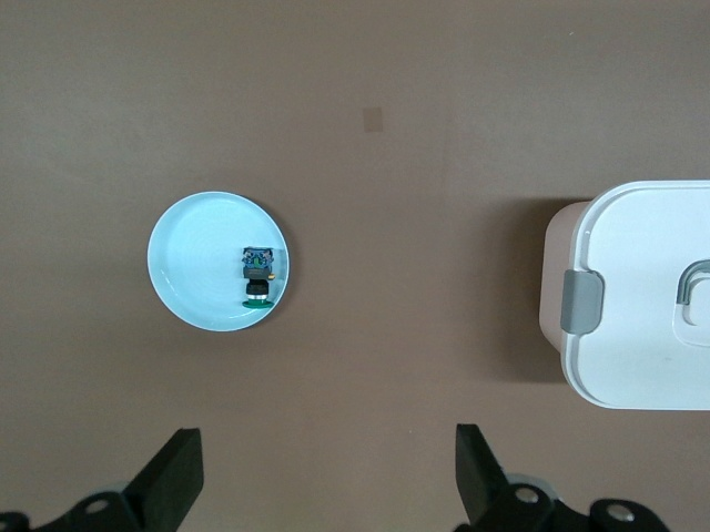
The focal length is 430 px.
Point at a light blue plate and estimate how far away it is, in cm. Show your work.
Pixel: (201, 235)
Endpoints: (148, 261), (287, 261)
Apparent span = 287 - 148 = 139 px
Real span ≈ 18.3 cm
Depth = focal length · real span / apparent span = 430 · 18.3 / 139 = 56.6 cm
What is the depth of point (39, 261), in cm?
57.8
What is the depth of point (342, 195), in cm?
55.9
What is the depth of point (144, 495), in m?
0.114
